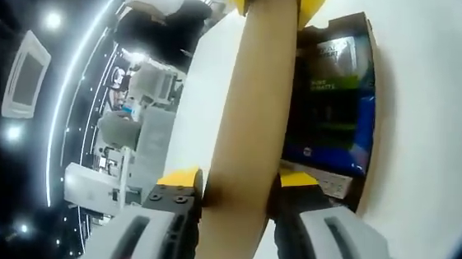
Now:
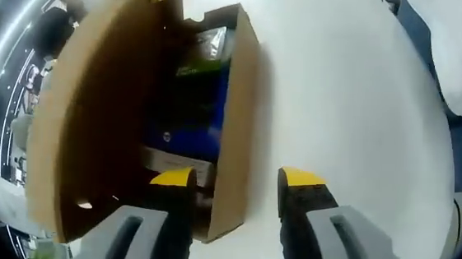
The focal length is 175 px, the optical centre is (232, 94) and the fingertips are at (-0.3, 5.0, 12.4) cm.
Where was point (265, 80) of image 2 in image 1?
[387, 89]
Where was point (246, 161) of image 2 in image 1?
[370, 174]
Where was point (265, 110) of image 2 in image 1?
[389, 122]
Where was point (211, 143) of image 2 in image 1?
[356, 162]
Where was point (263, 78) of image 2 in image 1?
[385, 86]
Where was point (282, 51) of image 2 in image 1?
[397, 54]
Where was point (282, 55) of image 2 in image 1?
[399, 59]
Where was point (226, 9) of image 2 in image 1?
[351, 17]
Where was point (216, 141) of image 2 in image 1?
[362, 161]
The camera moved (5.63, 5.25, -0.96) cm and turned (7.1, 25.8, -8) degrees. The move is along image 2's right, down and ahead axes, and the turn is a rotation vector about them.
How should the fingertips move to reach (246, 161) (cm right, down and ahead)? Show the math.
Same point in image 1: (370, 174)
Lens distortion: too large to triangulate
Estimated depth ≈ 21.9 cm
Right of the camera ≈ 1.8 cm
Down from the camera ≈ 8.9 cm
Offset = (right, down, depth) − fingertips = (1.8, 8.9, 21.9) − (-0.3, 5.0, 12.4) = (2.1, 3.9, 9.5) cm
Would closing now pinch that exact spot? no
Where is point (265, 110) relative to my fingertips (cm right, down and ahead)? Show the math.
Same point in image 1: (389, 122)
Lens distortion: too large to triangulate
Estimated depth ≈ 26.1 cm
Right of the camera = (x − centre x) × depth / focal length = (265 − 232) × 26.1 / 175 = 4.9 cm
Down from the camera = (y − centre y) × depth / focal length = (110 − 94) × 26.1 / 175 = 2.4 cm
Offset = (right, down, depth) − fingertips = (4.9, 2.4, 26.1) − (-0.3, 5.0, 12.4) = (5.2, -2.6, 13.7) cm
Would closing now pinch that exact spot? no
